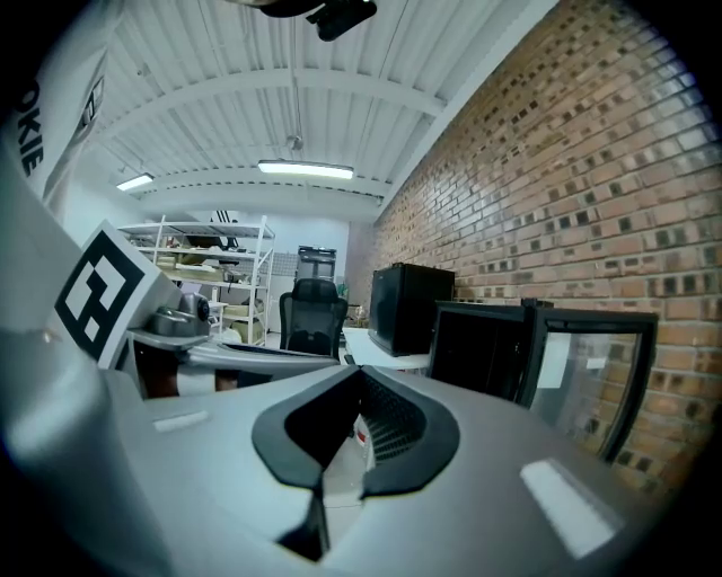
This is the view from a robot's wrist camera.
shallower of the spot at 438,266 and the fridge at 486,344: fridge at 486,344
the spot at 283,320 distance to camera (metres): 1.1
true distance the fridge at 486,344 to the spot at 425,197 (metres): 1.3
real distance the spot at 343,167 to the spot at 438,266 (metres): 1.5
